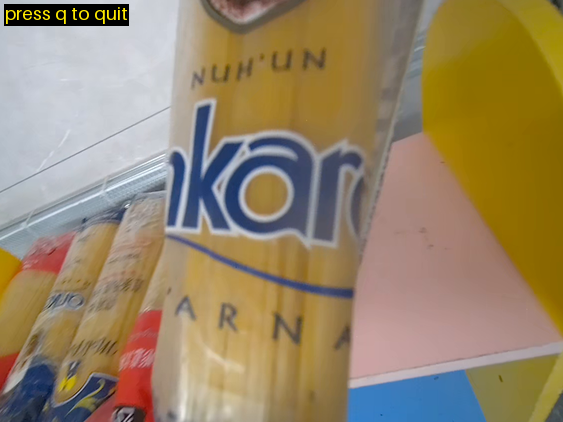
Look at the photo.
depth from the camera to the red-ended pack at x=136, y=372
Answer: 20 cm
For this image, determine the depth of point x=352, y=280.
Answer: 5 cm
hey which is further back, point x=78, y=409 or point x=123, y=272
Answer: point x=123, y=272
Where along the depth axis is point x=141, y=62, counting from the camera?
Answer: 40 cm
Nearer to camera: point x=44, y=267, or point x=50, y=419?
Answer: point x=50, y=419
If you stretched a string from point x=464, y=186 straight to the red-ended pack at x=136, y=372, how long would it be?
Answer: 27 cm
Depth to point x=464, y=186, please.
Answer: 28 cm
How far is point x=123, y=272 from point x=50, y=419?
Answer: 12 cm
